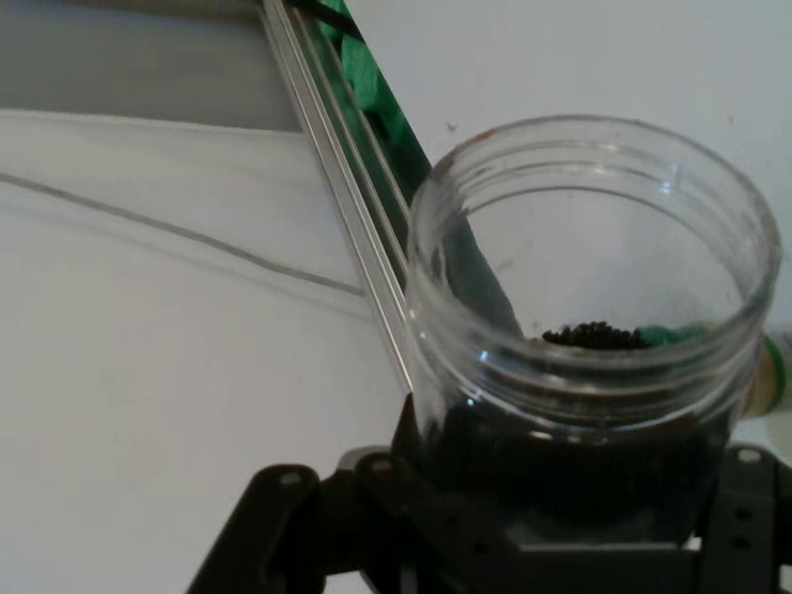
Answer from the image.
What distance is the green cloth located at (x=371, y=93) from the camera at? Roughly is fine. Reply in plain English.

Around 0.84m.

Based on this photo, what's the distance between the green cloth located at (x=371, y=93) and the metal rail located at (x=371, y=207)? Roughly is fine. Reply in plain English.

Around 0.16m, point to point.

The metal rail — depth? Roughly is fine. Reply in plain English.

Estimated at 0.75m.

